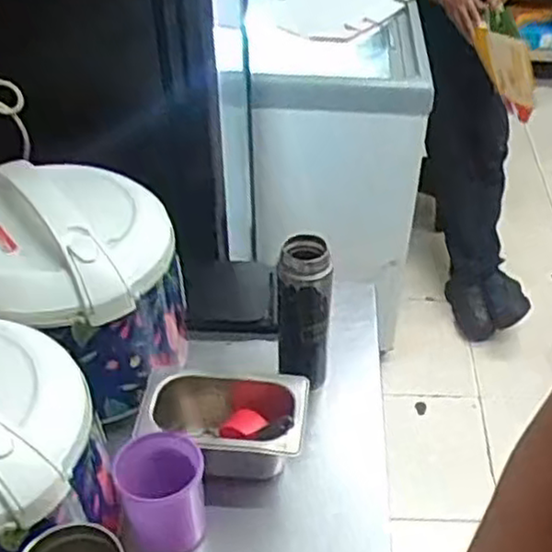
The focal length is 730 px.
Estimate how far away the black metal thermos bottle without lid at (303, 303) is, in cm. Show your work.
Opposite edges: (311, 234), (311, 389)
Physical size ≈ 18.9 cm
Apparent size = 389 - 234 = 155 px
Distance = focal length × physical size / apparent size = 730 × 18.9 / 155 = 89.0 cm
